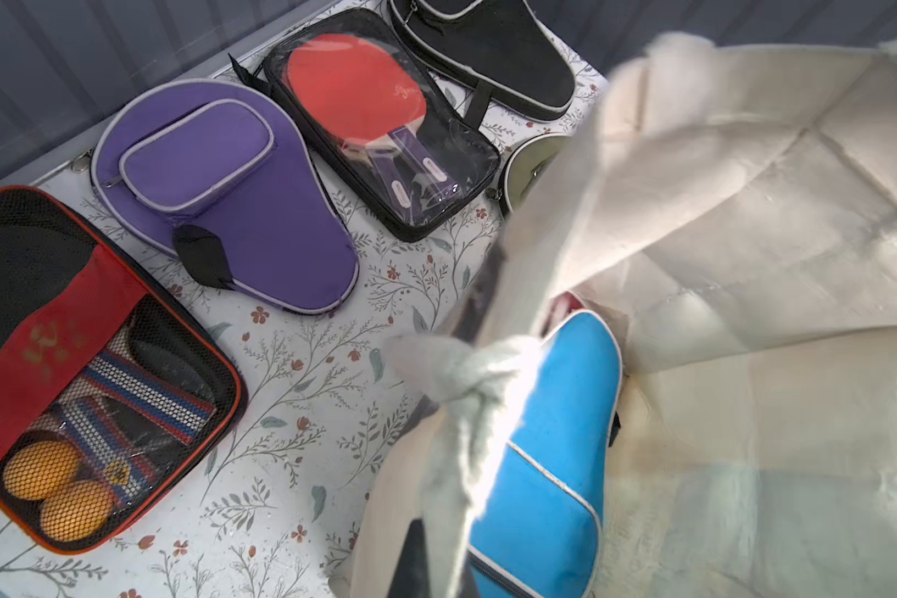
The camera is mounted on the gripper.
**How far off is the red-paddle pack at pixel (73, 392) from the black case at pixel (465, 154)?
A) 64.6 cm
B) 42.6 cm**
B)

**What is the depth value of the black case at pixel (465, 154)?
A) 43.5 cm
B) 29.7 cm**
A)

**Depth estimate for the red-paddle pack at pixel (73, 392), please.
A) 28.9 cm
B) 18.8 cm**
A)

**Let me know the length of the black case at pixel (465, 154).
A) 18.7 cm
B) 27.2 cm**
B)

